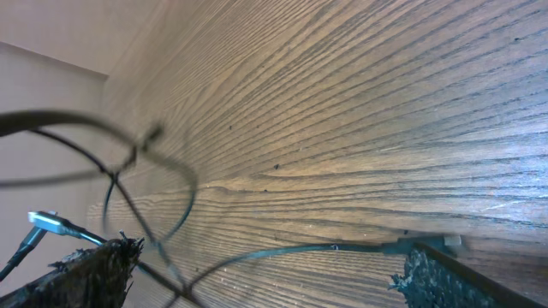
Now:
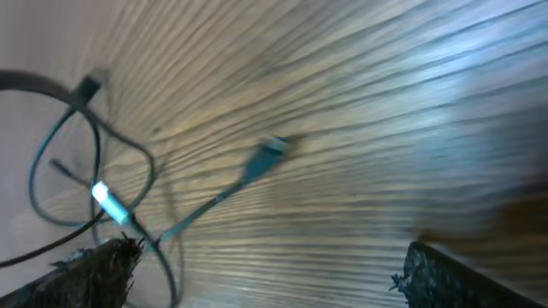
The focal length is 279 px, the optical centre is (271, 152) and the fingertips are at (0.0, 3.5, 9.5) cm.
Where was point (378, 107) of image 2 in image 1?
out of view
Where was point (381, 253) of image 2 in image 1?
out of view
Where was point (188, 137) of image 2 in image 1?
[314, 182]
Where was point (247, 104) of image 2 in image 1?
[393, 169]
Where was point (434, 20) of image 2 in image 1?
out of view
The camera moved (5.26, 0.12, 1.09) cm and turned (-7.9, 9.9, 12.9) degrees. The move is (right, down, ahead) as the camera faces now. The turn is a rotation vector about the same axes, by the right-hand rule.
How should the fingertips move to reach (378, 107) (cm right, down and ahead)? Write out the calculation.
Same point in image 1: out of view, so can't triangulate
Estimated depth ≈ 10.9 cm
Right of the camera = (x - centre x) × depth / focal length = (378 - 271) × 10.9 / 279 = 4.2 cm
Down from the camera = (y - centre y) × depth / focal length = (107 - 152) × 10.9 / 279 = -1.8 cm
Offset = (right, down, depth) - fingertips = (4.2, -1.8, 10.9) - (0.0, 3.5, 9.5) = (4.2, -5.3, 1.4) cm
Would closing now pinch that exact spot? no
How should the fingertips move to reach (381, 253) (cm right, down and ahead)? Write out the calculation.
Same point in image 1: out of view, so can't triangulate
Estimated depth ≈ 11.6 cm
Right of the camera = (x - centre x) × depth / focal length = (381 - 271) × 11.6 / 279 = 4.6 cm
Down from the camera = (y - centre y) × depth / focal length = (253 - 152) × 11.6 / 279 = 4.2 cm
Offset = (right, down, depth) - fingertips = (4.6, 4.2, 11.6) - (0.0, 3.5, 9.5) = (4.6, 0.7, 2.1) cm
Would closing now pinch that exact spot? no
